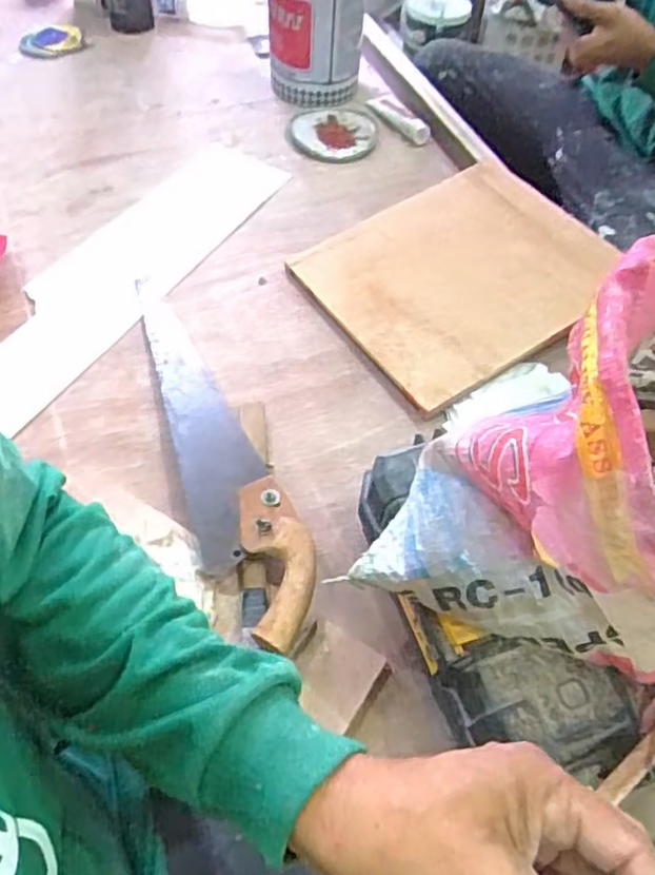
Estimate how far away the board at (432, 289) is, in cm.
91.8
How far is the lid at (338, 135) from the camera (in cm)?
115.5
